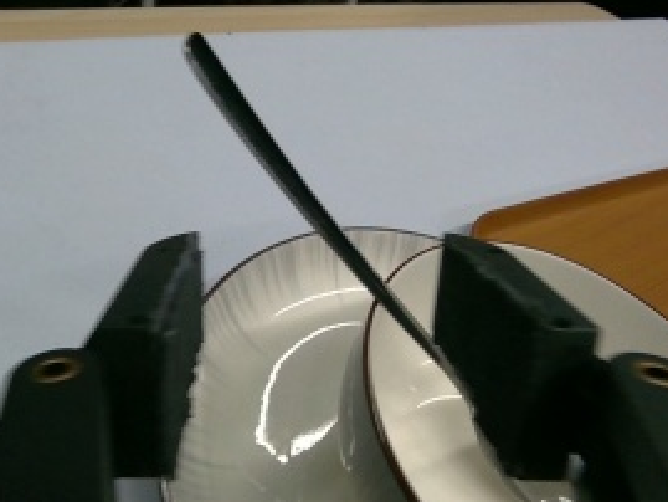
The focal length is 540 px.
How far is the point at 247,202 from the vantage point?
0.922ft

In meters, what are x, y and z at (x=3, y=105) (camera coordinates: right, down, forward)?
(-0.186, -0.082, 0.282)

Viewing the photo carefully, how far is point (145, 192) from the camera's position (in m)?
0.265

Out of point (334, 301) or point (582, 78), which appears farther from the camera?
point (582, 78)

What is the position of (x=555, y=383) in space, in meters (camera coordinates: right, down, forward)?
(0.029, 0.018, 0.076)

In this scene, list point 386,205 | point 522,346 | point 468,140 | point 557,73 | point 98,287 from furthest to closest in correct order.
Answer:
1. point 557,73
2. point 468,140
3. point 386,205
4. point 98,287
5. point 522,346

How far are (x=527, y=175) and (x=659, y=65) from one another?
1.081 feet

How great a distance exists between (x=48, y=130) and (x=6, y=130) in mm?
21

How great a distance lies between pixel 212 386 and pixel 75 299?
0.076 meters

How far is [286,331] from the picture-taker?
21.2cm

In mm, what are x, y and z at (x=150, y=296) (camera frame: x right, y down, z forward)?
(-26, 7, 75)

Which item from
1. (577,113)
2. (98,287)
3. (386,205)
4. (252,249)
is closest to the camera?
(98,287)

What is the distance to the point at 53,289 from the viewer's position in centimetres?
21.2

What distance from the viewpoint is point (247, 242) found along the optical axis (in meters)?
0.262

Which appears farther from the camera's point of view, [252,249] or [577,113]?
[577,113]

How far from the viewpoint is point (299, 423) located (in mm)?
194

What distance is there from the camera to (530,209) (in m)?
0.328

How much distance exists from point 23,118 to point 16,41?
11.8 centimetres

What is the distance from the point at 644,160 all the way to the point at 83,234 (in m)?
0.402

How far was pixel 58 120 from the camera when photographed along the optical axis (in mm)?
286

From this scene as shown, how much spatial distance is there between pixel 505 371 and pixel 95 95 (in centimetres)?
30.5

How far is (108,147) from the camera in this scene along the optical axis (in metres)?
0.281

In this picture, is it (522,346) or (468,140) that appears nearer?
(522,346)
